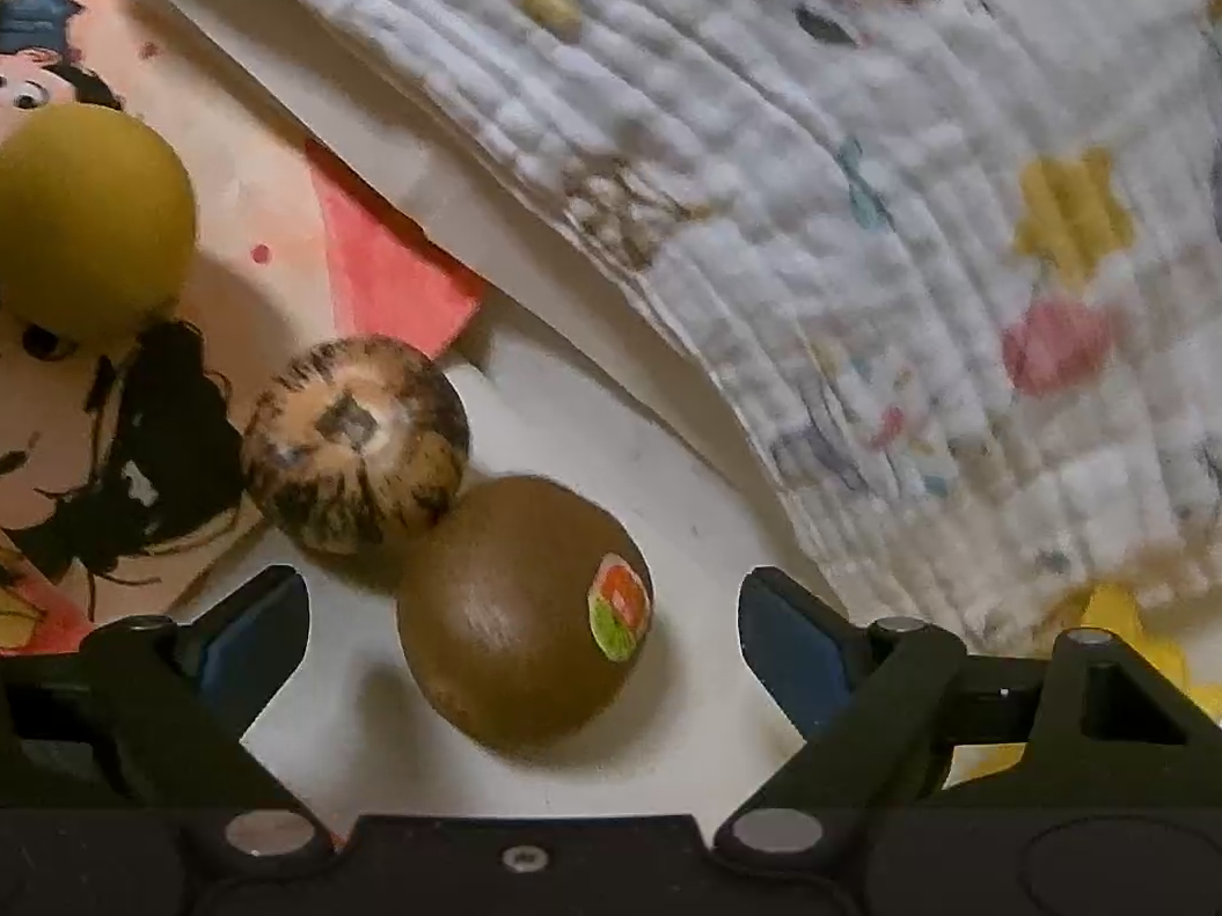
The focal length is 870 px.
the brown fruit at (525,602) grasp width:
5.3 cm
d(the brown fruit at (525,602), the large yellow-green fruit at (87,200)):
13.0 cm
